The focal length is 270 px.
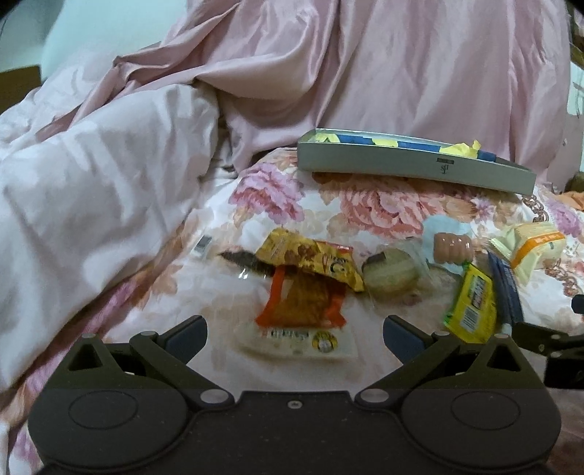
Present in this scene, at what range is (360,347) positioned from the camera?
0.647 feet

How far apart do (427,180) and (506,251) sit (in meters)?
0.145

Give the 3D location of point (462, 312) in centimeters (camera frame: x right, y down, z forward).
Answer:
(14.2, 5.2, 19.7)

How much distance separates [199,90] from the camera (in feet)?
1.076

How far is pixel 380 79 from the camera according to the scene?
53.8 centimetres

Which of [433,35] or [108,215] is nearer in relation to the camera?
[108,215]

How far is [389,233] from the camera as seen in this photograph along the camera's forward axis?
0.335 metres

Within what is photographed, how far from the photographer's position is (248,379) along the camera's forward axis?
0.166 meters

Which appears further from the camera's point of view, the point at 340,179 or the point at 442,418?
the point at 340,179

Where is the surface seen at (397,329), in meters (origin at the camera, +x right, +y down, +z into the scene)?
(0.049, 0.037, 0.119)

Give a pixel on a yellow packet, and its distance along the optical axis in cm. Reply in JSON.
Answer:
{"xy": [310, 259], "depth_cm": 25.4}

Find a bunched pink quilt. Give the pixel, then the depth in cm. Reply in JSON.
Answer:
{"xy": [102, 190], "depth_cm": 18.8}

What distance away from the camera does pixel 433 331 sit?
207mm

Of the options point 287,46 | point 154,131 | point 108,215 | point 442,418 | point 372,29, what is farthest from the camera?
point 372,29

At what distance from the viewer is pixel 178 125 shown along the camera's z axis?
0.296 meters

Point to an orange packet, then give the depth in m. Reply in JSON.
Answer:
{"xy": [302, 303], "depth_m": 0.222}

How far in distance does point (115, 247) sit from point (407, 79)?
66.8 centimetres

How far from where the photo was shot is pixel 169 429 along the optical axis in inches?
1.70

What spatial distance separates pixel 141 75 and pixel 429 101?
2.047ft

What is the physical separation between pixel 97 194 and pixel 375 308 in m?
0.262
